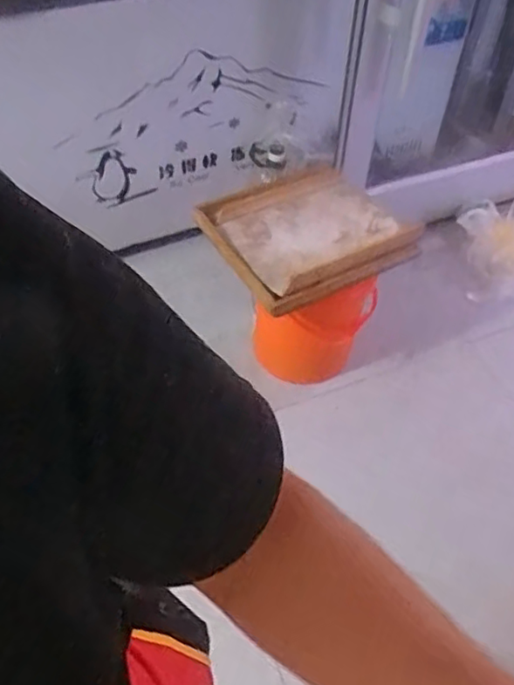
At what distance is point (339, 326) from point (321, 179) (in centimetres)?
33.6

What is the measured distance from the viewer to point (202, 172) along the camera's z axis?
5.042ft

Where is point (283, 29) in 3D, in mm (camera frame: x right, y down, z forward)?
(57, -677, 1315)

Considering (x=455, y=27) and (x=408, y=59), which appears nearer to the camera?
(x=408, y=59)

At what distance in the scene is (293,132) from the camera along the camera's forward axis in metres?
1.49

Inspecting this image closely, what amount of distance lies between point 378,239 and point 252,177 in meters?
0.42

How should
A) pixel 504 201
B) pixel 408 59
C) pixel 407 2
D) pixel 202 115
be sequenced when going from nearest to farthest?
pixel 407 2
pixel 408 59
pixel 202 115
pixel 504 201

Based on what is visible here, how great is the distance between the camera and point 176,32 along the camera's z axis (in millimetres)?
1242

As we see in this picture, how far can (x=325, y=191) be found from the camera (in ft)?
4.48

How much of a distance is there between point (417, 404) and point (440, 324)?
24.6cm

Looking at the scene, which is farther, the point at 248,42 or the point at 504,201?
the point at 504,201

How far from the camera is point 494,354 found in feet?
5.27

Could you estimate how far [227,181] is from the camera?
1563 mm

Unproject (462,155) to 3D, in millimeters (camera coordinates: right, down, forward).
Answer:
(625, -569, 1876)

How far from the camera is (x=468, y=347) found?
5.320 feet

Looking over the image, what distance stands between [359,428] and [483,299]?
1.714ft

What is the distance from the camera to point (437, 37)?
1.58 meters

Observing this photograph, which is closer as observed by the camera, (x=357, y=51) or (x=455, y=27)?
(x=357, y=51)

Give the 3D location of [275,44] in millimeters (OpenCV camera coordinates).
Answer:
(41, -656, 1344)

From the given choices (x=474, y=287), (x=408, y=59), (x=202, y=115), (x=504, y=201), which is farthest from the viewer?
(x=504, y=201)

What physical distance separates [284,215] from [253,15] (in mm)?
420

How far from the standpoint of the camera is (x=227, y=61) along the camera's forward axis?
133.2cm

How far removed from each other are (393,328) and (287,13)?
0.80 metres
